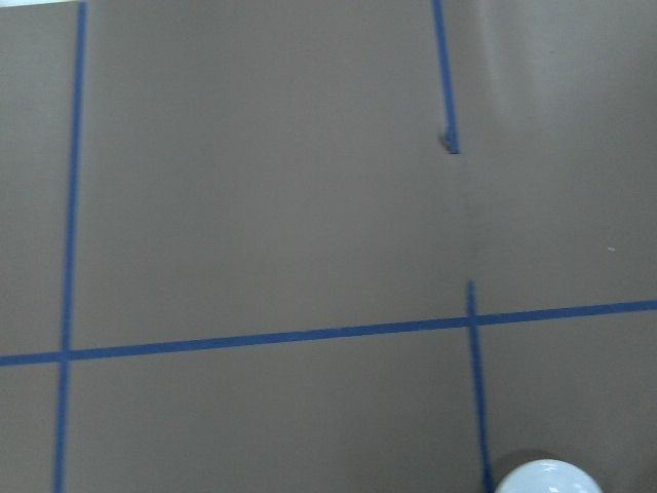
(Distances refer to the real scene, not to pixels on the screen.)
Input: I want to know how far point [8, 205] is from point [235, 377]. Tell me briefly.
Output: About 28.9 cm, straight-line.
Input: Camera distance of point [26, 383]? Answer in a sentence.
Output: The camera is 45.2 cm from point [26, 383].
Input: What depth would a depth sensor at the camera report for point [8, 205]? Tell me briefly.
Output: About 48.2 cm from the camera.
Input: Can you tell how far point [136, 467] is from the camera? Answer in a sentence.
Output: The depth is 44.1 cm.
